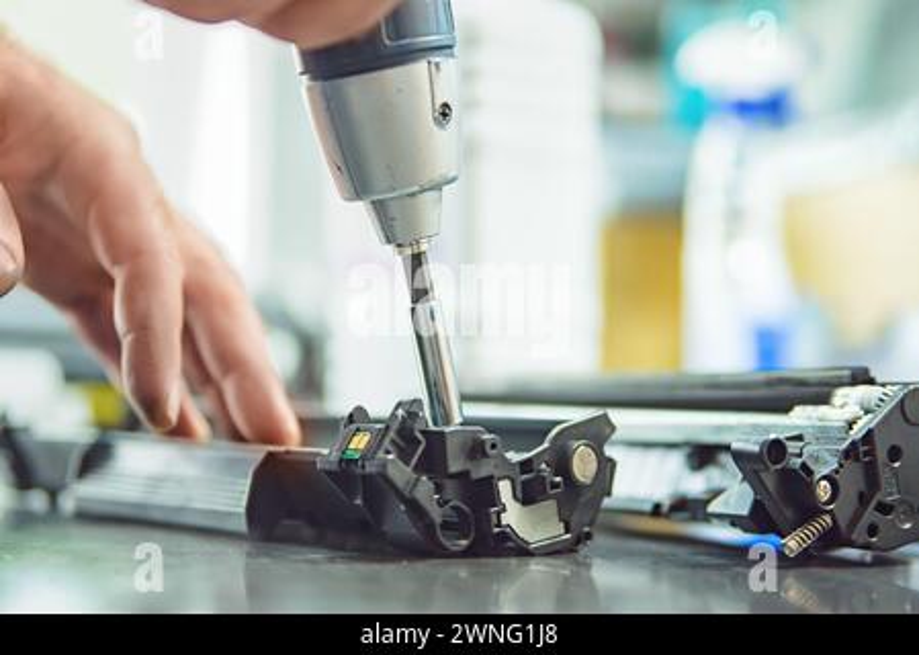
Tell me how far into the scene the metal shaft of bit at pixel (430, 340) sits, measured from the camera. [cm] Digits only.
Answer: 58.4
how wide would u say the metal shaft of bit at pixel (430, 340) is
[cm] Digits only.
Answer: 0.9
